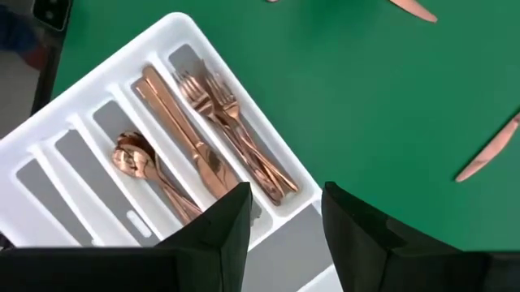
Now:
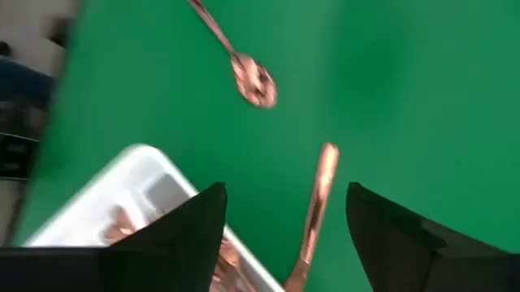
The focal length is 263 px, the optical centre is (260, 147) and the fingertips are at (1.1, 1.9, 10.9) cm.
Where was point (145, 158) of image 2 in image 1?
[178, 25]
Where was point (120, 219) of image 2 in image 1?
[150, 74]
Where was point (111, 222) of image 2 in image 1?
[142, 76]
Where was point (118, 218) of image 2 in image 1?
[147, 74]
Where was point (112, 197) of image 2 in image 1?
[145, 55]
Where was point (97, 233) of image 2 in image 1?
[130, 84]
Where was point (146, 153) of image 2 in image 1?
[180, 20]
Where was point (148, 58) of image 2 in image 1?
out of view
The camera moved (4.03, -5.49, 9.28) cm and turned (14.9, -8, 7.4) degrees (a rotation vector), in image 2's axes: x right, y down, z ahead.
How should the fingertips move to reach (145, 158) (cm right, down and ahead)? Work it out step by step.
In image 1: (178, 25)
Lens distortion: small
Corrected for the turn = (178, 25) rotated by (-14.9, 8, -7.4) degrees = (212, 111)
Disparity in x = 212 - 145 = 67 px
Pixels from centre = 212 - 260 = -48 px
Depth = (focal length * move right - pixels from centre * move ahead) / disparity = (263 * 4.03 - (-48) * 9.28) / 67 = (1059.89 - (-445.44)) / 67 = 1505.33 / 67 = 22.5 cm
Right of the camera = (x - centre x) * depth / focal length = (145 - 260) * 22.5 / 263 = -9.8 cm
Down from the camera = (y - centre y) * depth / focal length = (158 - 147) * 22.5 / 263 = 0.9 cm
Offset = (right, down, depth) - fingertips = (-9.8, 0.9, 22.5) - (1.1, 1.9, 10.9) = (-10.9, -1.0, 11.6) cm
Would the fingertips close on that exact spot? no
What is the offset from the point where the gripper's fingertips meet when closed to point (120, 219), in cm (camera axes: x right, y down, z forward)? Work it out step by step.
In image 1: (150, 74)
Lens distortion: small
Corrected for the turn = (150, 74) rotated by (-14.9, 8, -7.4) degrees = (190, 157)
Disparity in x = 190 - 120 = 70 px
Pixels from centre = 190 - 260 = -70 px
Depth = (focal length * move right - pixels from centre * move ahead) / disparity = (263 * 4.03 - (-70) * 9.28) / 70 = (1059.89 - (-649.6)) / 70 = 1709.49 / 70 = 24.4 cm
Right of the camera ~ -13.1 cm
Down from the camera ~ 6.8 cm
Offset = (right, down, depth) - fingertips = (-13.1, 6.8, 24.4) - (1.1, 1.9, 10.9) = (-14.2, 4.9, 13.5) cm
Would the fingertips close on that exact spot? no
